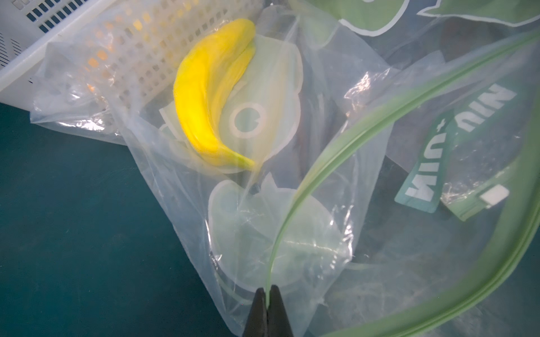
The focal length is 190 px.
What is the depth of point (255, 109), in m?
0.20
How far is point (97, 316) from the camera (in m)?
0.17
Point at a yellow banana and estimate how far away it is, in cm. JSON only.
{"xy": [212, 67], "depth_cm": 17.4}
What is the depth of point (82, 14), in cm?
13.8
